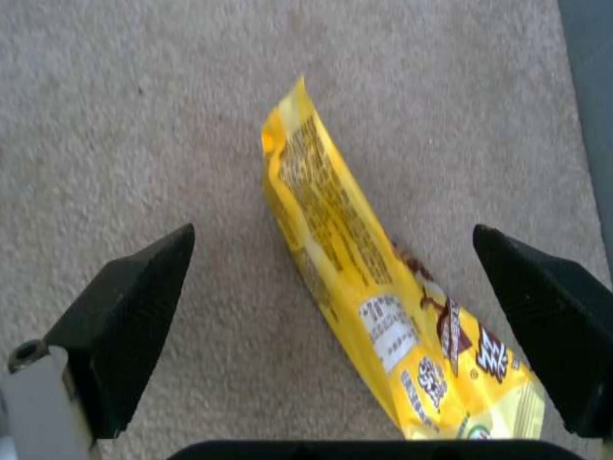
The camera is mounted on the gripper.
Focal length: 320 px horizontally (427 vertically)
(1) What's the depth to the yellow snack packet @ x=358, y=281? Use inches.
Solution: 6.3
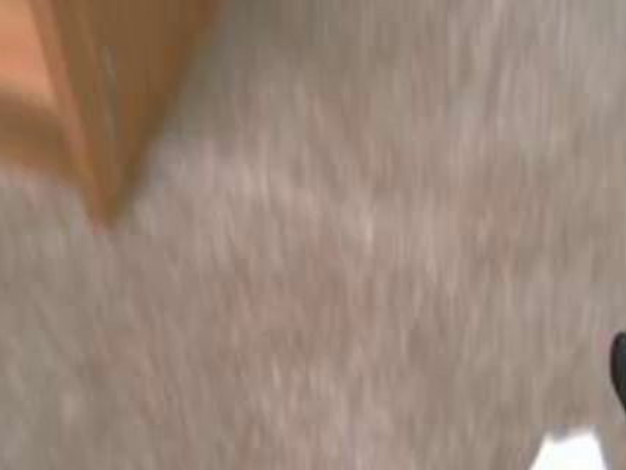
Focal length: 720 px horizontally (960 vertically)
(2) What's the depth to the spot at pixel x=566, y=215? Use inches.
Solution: 16.9
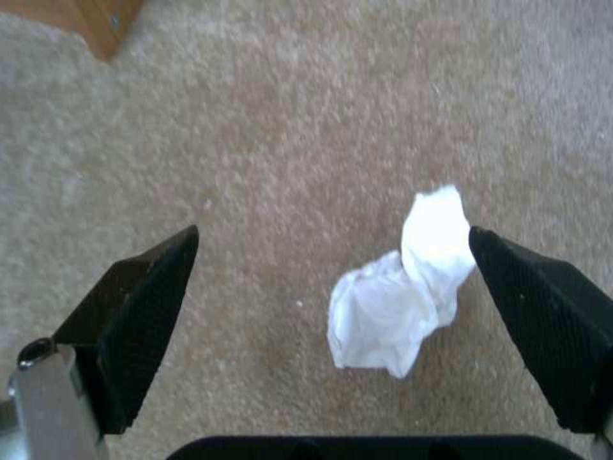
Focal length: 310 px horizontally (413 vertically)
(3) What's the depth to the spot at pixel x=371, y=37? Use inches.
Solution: 10.5
